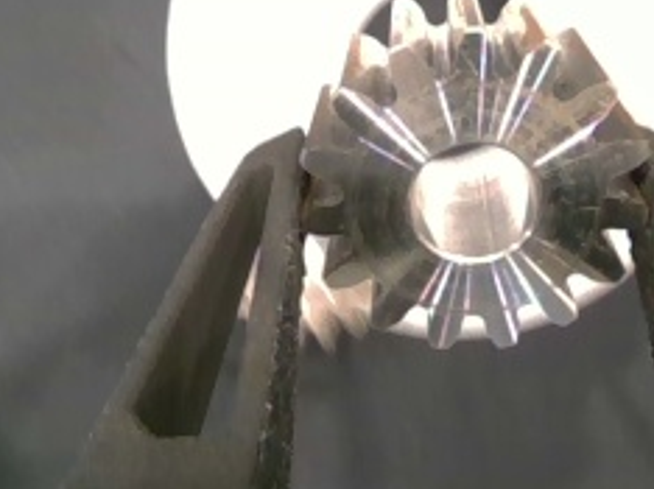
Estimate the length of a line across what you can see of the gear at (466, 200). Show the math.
Real span ~ 4.1 cm
Endpoints: (428, 316), (529, 11)
Span in the image = sqrt((529 - 428)**2 + (316 - 11)**2) = 321 px
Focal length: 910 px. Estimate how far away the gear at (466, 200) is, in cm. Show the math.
Depth = focal length * real span / span in the image = 910 * 4.1 / 321 = 11.6 cm
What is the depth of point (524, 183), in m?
0.109
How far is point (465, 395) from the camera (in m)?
0.258
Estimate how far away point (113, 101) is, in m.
0.249
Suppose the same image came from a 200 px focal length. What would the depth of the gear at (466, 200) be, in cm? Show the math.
Depth = focal length * real span / span in the image = 200 * 4.1 / 321 = 2.6 cm
